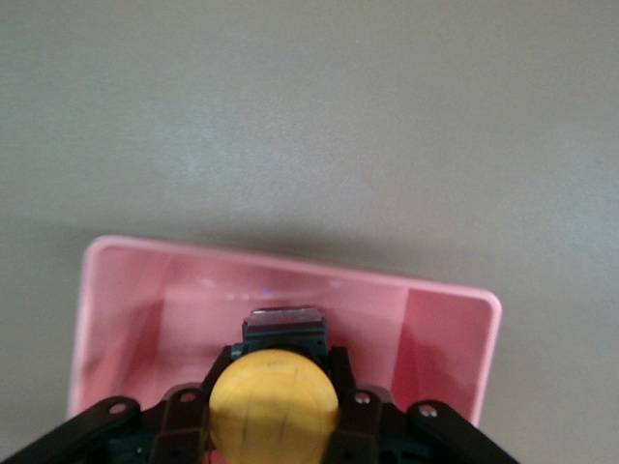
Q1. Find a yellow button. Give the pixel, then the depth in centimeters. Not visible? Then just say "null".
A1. x=274, y=397, 10.5 cm

